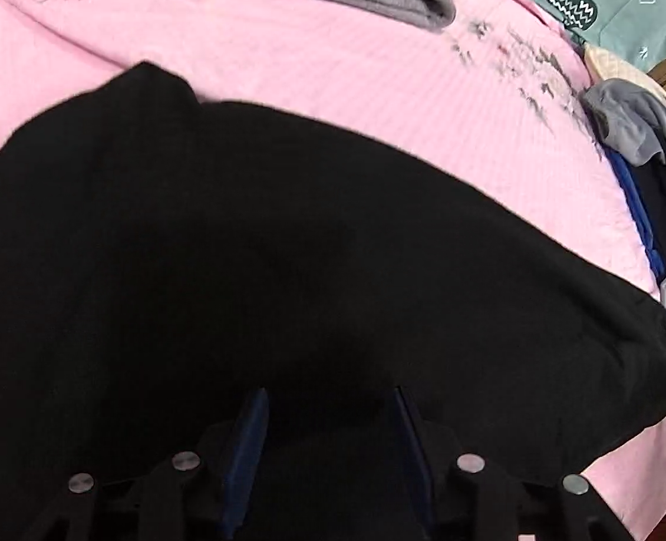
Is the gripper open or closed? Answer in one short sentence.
The gripper is open.

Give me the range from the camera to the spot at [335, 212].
15.0 cm

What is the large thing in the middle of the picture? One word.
Cloth

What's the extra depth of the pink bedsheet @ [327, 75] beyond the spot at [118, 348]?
11.1 cm

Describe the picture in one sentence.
A gripper is over a large black piece of fabric spread on a pink floral sheet, with other folded cloth items along the right and top edges.

